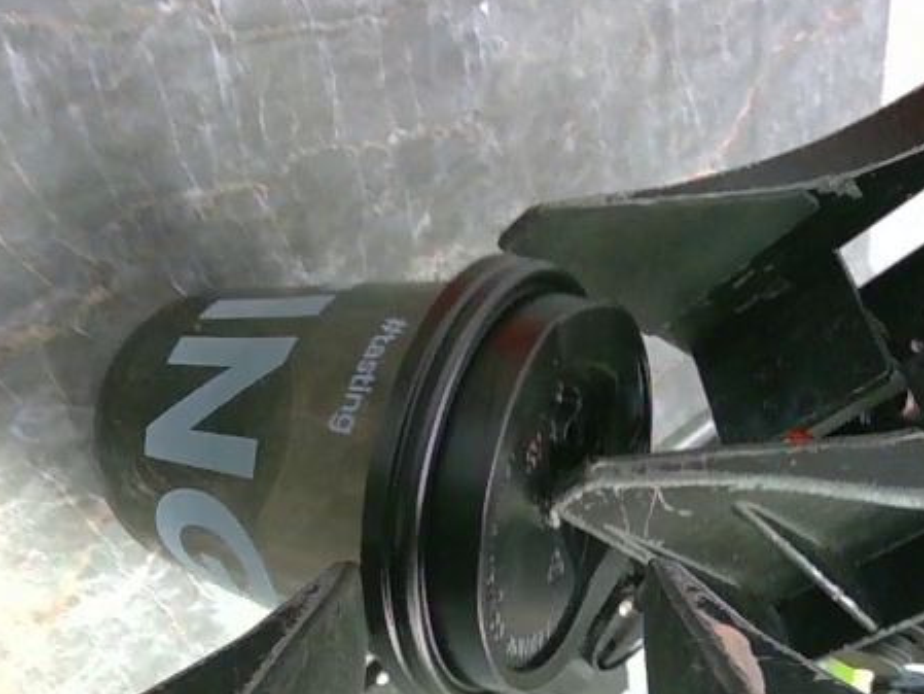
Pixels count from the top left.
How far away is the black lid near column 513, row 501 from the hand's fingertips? Close to 1.5 cm.
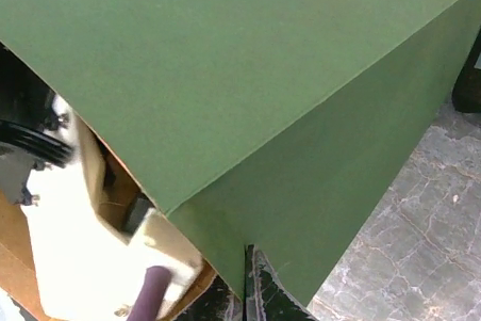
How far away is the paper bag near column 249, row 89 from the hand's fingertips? Close to 5.4 cm.
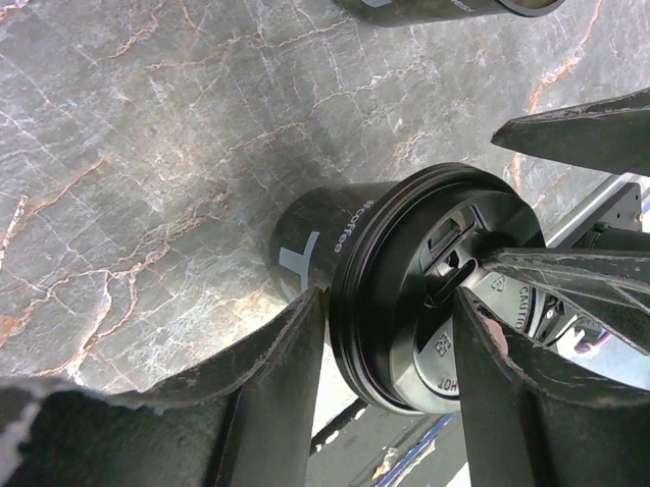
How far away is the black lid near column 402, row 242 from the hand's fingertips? Close to 2.9 cm.
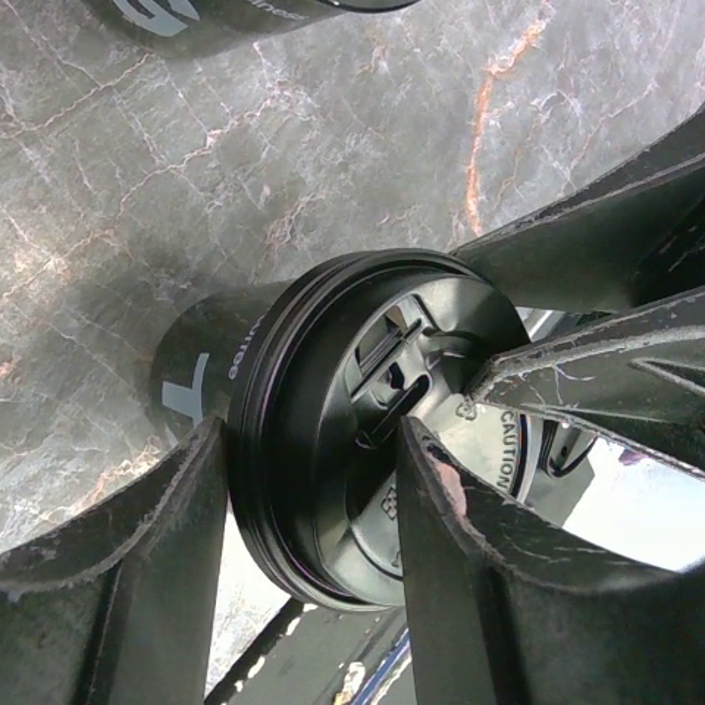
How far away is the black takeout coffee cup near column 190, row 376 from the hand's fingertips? Close to 5.3 cm.
